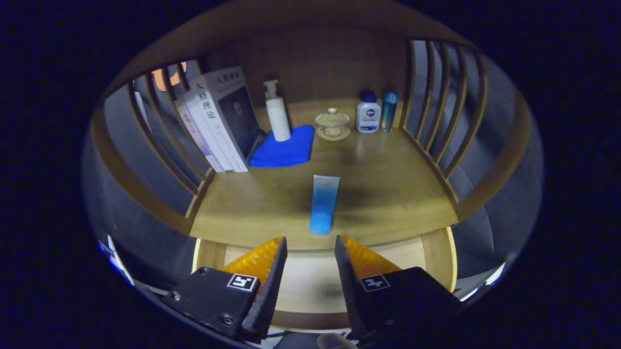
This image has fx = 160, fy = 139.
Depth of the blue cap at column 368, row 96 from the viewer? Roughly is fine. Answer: 31 cm
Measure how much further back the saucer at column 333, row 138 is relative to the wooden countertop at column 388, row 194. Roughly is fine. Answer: 11 cm
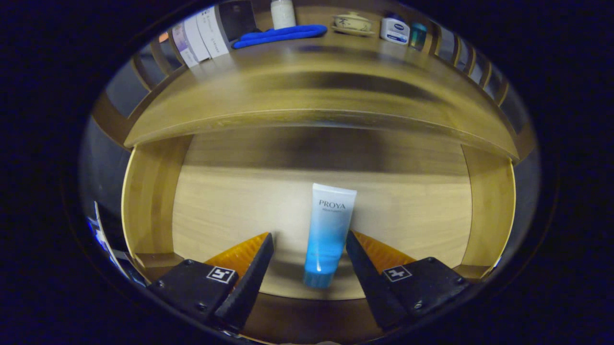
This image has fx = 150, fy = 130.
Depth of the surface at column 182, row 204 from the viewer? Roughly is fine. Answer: 17 cm
